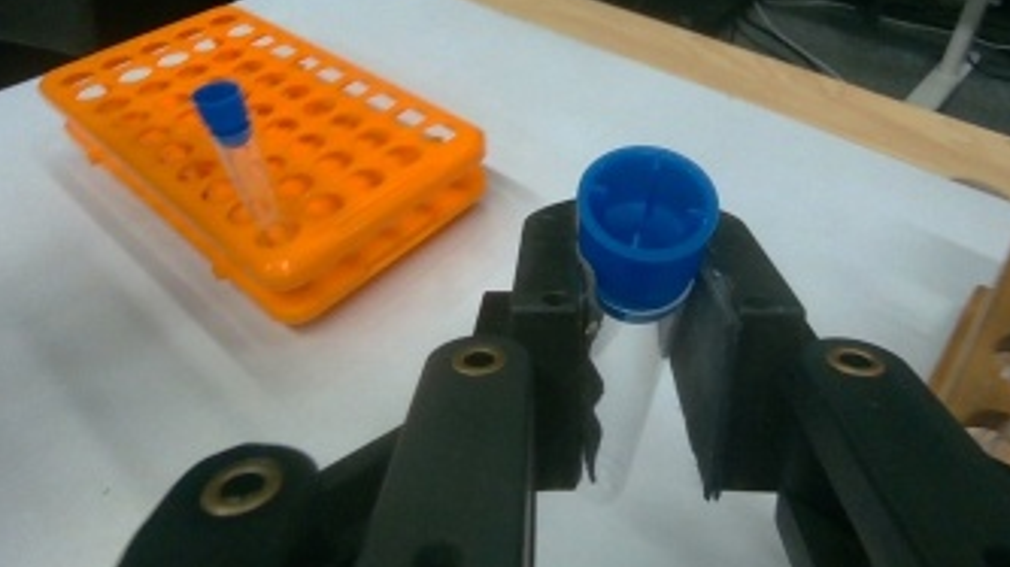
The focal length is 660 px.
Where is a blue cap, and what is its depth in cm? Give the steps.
Position in the image: (647, 192)
Edges: (647, 147), (647, 319)
Size in pixels = 319 − 147 = 172 px
True size ≈ 2.4 cm
Depth = focal length × true size / size in pixels = 660 × 2.4 / 172 = 9.2 cm
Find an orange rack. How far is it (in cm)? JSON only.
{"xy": [374, 156], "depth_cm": 30.9}
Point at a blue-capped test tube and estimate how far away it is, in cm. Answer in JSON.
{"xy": [216, 98], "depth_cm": 22.3}
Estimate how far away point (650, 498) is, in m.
0.24
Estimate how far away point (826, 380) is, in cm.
6.7
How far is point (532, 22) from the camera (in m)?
0.51
